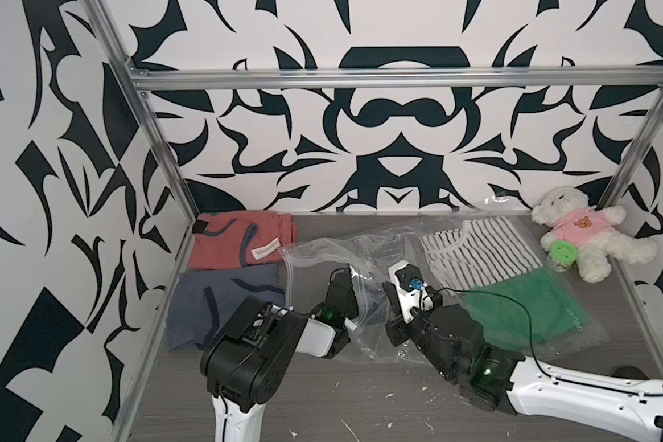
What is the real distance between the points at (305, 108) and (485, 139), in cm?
45.1
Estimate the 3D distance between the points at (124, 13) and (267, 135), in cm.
36.2
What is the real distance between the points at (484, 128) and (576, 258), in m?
0.395
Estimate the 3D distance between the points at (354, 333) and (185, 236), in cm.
69.2
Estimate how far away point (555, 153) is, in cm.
111.4
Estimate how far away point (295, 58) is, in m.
0.919
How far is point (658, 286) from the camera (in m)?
1.036
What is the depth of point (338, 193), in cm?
121.5
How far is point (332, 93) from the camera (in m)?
0.984
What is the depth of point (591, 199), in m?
1.179
